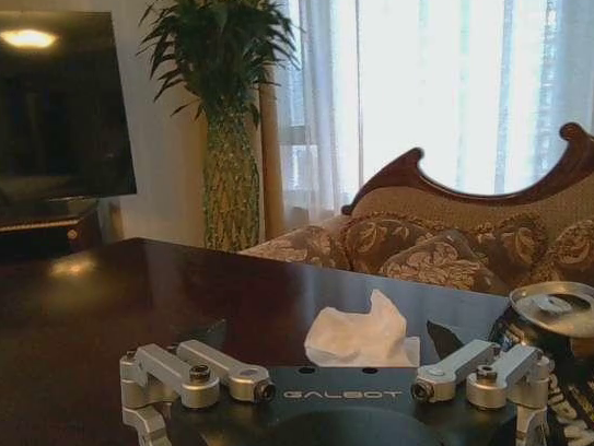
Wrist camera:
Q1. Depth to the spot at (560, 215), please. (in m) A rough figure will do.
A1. 1.4

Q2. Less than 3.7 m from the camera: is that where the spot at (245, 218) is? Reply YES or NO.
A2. YES.

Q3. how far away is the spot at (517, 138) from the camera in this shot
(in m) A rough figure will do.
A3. 2.0

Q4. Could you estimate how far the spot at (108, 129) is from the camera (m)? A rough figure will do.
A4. 2.2

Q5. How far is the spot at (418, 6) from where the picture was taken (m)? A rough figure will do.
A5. 2.1

